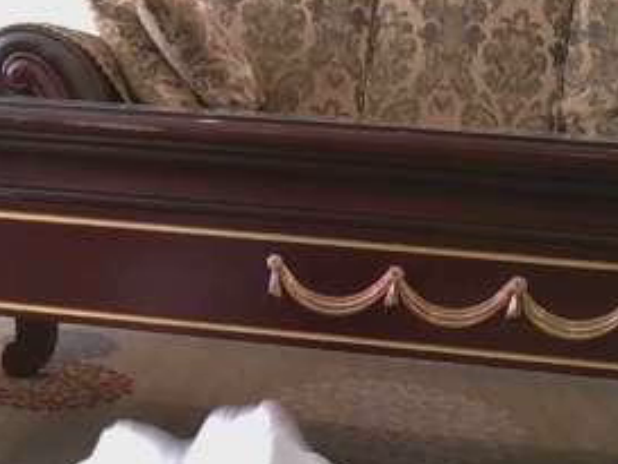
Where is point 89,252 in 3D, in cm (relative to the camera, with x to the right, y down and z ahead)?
(-21.2, 2.0, 84.7)

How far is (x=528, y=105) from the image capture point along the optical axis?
98.19 inches

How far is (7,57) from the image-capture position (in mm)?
2015

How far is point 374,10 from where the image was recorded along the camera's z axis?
2567 millimetres

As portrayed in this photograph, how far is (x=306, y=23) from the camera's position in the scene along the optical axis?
252.5 centimetres

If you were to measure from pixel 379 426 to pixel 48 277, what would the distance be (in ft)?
2.683

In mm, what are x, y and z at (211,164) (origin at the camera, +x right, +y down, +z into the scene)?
(-90, -60, 817)

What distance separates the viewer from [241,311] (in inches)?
33.21

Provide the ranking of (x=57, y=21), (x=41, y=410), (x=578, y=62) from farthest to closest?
1. (x=57, y=21)
2. (x=578, y=62)
3. (x=41, y=410)

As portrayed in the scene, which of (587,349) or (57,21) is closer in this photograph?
(587,349)

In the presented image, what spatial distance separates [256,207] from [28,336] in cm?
92.8

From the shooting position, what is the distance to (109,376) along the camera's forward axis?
1649mm

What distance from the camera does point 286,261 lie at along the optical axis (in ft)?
2.730

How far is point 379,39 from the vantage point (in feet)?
8.375

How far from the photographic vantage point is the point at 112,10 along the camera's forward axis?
7.032 feet

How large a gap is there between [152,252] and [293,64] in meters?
1.742

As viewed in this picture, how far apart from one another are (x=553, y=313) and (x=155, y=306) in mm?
370

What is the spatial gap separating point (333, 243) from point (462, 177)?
12.8 centimetres

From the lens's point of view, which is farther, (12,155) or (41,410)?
(41,410)

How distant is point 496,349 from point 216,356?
1096 mm

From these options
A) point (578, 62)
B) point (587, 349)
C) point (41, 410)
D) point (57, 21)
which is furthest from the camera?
point (57, 21)

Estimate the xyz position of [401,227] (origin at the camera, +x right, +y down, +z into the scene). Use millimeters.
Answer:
(82, -2, 818)

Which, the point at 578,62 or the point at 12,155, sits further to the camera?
the point at 578,62
